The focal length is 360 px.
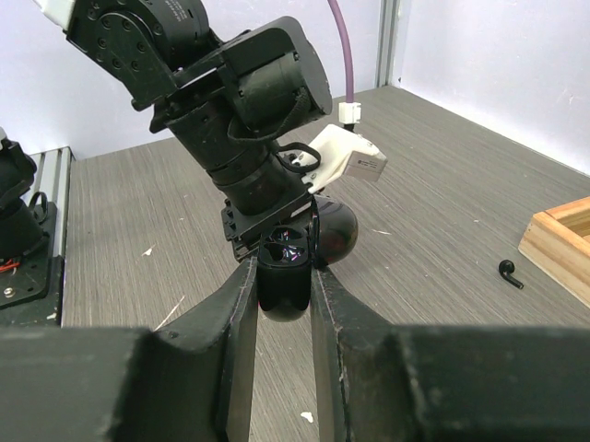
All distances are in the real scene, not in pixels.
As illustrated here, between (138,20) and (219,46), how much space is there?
0.230ft

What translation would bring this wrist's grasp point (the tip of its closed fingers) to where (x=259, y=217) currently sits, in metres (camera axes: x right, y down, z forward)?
(-0.024, -0.024, 0.160)

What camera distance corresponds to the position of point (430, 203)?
489 millimetres

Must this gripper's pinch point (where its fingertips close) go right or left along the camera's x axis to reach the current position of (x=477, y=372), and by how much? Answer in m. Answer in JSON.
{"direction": "right", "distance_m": 0.018}

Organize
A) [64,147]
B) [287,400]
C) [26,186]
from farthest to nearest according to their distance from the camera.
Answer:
[64,147], [26,186], [287,400]

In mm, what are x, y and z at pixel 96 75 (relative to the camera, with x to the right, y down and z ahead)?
(-352, -273, 652)

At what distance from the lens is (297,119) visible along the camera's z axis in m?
0.243

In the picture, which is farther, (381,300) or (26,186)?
(26,186)

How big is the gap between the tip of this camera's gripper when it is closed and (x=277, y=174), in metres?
0.163

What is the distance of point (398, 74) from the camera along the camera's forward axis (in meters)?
0.862

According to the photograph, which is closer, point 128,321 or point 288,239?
point 288,239

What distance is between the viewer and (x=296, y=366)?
320 mm

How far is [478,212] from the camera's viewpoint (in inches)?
18.51

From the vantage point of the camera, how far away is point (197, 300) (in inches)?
15.18

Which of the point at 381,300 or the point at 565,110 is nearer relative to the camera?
the point at 381,300

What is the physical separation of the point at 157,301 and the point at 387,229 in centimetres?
28.3

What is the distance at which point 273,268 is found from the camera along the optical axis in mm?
130

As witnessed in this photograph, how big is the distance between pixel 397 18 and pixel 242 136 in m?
0.719

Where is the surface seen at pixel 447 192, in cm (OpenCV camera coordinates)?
(22.1, -4.5, 50.6)

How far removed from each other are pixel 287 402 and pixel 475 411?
0.976ft

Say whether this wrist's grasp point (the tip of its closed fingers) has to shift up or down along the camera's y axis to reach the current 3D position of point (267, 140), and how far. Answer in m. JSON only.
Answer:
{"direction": "up", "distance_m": 0.078}

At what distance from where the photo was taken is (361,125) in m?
0.690

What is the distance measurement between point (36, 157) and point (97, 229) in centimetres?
31.1

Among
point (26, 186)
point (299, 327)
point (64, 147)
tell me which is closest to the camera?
point (299, 327)

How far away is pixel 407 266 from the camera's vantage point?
404 millimetres

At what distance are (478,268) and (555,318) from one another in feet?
0.268

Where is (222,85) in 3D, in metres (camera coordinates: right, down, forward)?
(-0.045, -0.094, 0.241)
